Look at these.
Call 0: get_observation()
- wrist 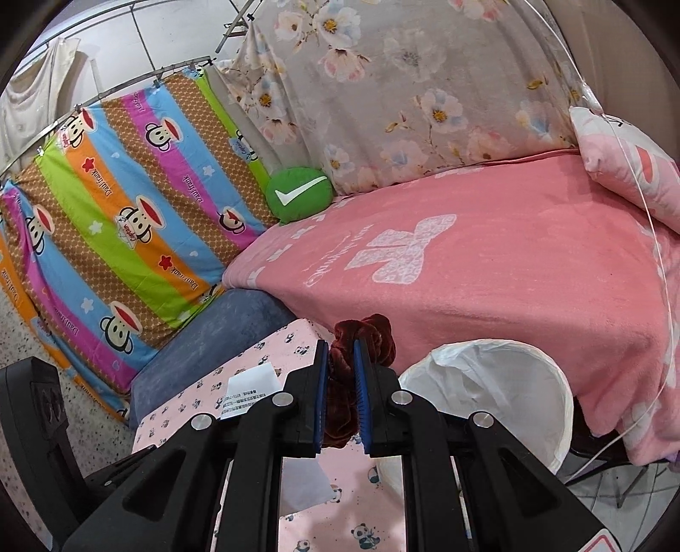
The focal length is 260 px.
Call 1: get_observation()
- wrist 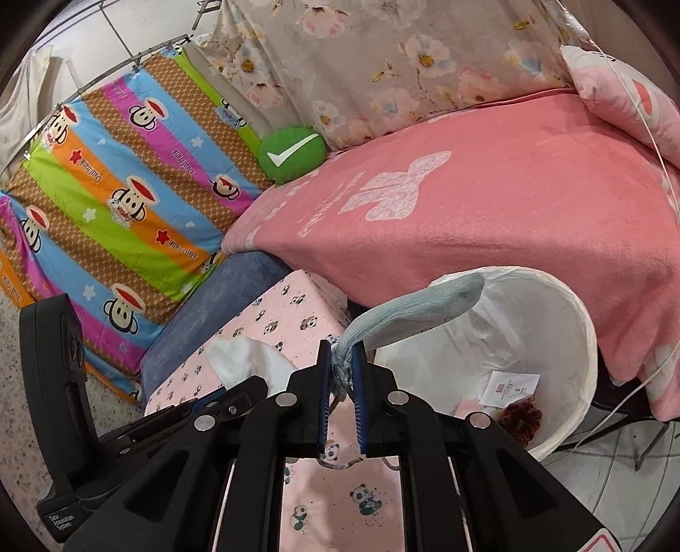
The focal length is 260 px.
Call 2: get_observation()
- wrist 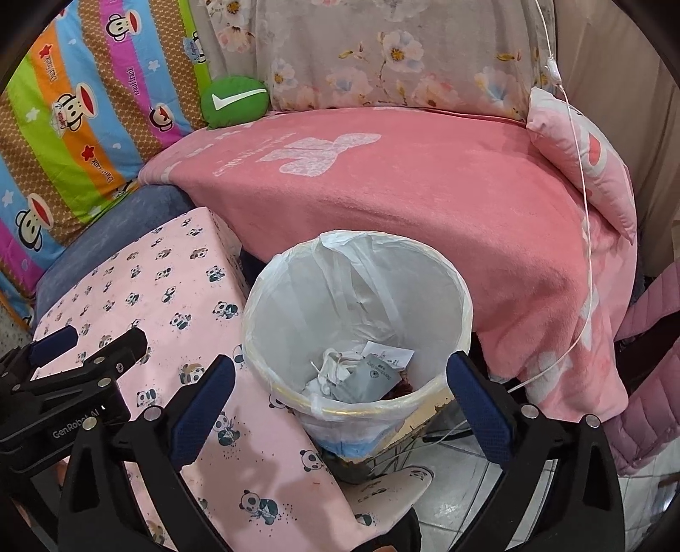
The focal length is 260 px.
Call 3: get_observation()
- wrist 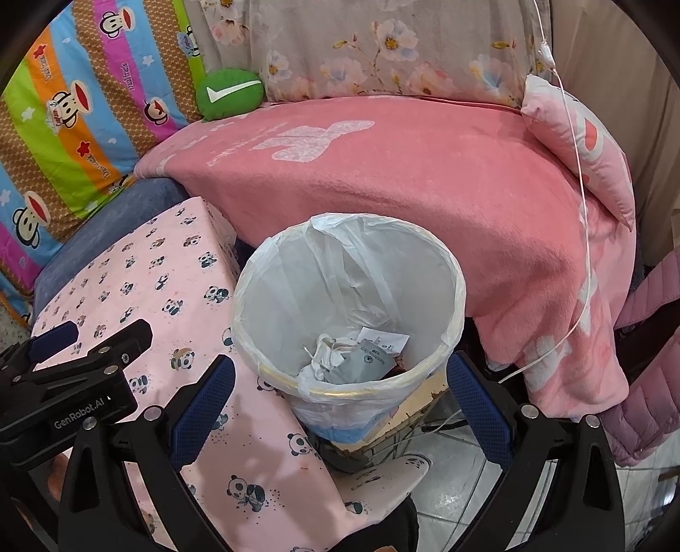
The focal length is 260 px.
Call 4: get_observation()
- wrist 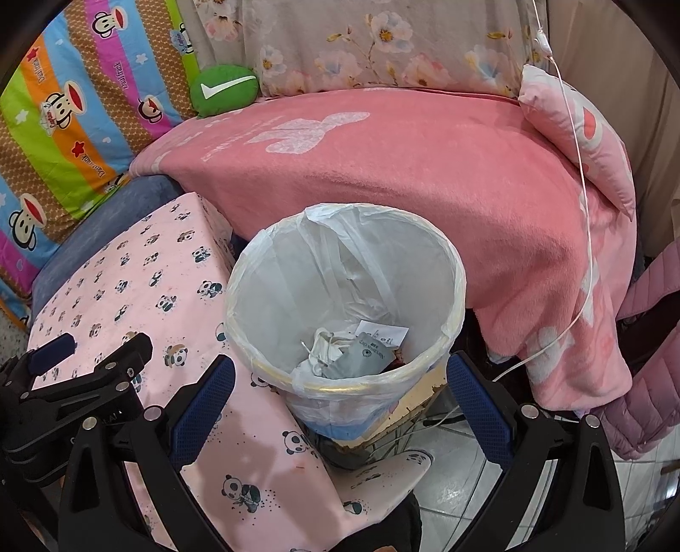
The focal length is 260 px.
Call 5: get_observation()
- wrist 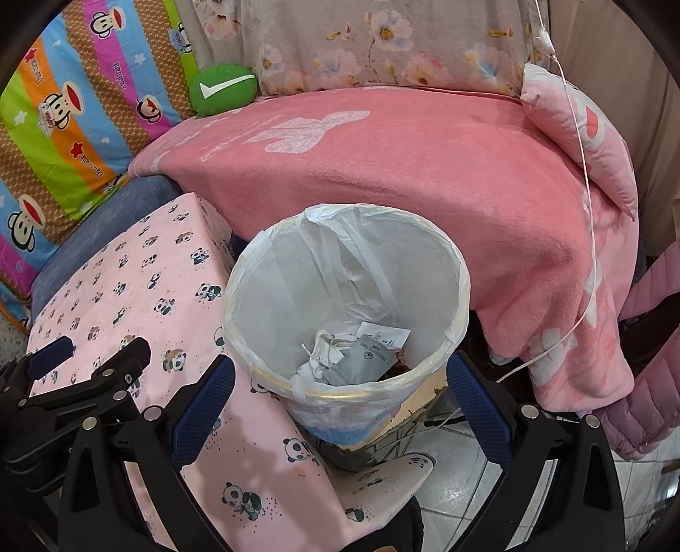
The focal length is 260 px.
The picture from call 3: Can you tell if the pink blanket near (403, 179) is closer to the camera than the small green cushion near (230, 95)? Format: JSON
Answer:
{"value": true}
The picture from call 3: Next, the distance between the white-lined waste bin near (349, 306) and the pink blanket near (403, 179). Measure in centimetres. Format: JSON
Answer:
{"value_cm": 23}
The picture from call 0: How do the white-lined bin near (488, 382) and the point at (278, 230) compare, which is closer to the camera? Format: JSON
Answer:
{"value": "white-lined bin near (488, 382)"}
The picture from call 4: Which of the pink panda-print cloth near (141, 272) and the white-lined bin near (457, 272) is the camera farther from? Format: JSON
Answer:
{"value": "pink panda-print cloth"}
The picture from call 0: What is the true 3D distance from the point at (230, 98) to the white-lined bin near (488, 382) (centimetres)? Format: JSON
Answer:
{"value_cm": 153}
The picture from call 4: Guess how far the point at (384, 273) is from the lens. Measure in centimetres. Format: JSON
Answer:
{"value_cm": 38}
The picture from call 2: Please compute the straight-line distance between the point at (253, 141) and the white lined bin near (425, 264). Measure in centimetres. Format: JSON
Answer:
{"value_cm": 69}
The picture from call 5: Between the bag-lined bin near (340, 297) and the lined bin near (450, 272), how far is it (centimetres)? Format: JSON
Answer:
{"value_cm": 22}
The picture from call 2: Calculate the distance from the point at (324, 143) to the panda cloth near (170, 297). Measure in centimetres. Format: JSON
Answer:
{"value_cm": 49}
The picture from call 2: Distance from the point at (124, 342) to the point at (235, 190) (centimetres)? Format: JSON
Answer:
{"value_cm": 49}
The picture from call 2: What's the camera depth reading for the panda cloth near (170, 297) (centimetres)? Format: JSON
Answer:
{"value_cm": 33}
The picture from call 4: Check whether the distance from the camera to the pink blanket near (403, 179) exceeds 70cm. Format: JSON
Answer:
{"value": false}
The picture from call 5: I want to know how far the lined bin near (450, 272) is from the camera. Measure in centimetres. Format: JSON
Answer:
{"value_cm": 26}
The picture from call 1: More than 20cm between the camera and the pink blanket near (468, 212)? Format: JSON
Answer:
{"value": true}
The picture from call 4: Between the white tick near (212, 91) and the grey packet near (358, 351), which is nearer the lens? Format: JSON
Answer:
{"value": "grey packet"}
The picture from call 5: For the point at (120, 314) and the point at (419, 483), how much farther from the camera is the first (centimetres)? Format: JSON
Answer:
{"value_cm": 5}
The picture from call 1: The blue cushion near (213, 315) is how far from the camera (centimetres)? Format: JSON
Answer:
{"value_cm": 80}
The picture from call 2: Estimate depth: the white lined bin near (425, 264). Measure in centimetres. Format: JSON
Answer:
{"value_cm": 32}
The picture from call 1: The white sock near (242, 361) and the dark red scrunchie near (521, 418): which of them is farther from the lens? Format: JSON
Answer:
{"value": "dark red scrunchie"}
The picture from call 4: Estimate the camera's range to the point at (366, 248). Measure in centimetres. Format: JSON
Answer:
{"value_cm": 36}
